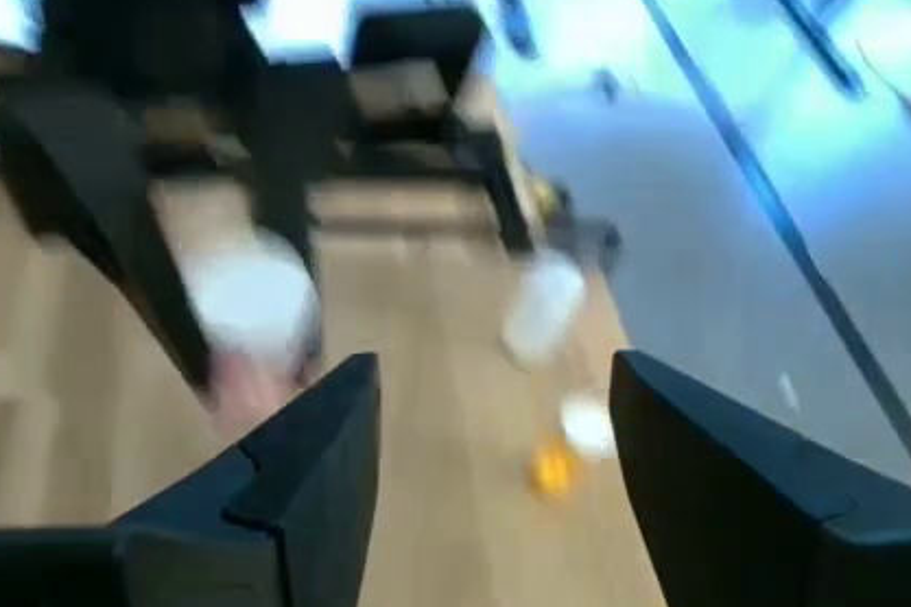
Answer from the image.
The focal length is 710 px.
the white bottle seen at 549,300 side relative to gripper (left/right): Right
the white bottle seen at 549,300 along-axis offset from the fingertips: 24.7 cm
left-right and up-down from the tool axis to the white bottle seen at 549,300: Right: 4.6 cm, down: 9.6 cm
